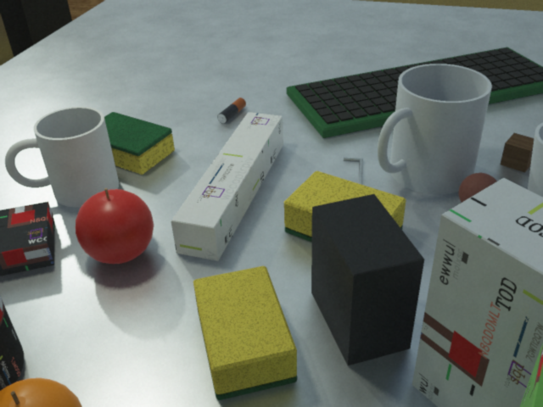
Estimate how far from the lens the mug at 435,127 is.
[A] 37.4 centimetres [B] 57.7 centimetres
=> B
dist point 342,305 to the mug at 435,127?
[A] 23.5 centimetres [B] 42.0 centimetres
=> A
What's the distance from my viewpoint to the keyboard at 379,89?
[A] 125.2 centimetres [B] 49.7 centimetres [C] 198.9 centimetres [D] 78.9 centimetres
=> D
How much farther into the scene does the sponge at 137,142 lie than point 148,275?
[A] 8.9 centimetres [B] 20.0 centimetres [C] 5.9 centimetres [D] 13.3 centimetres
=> D
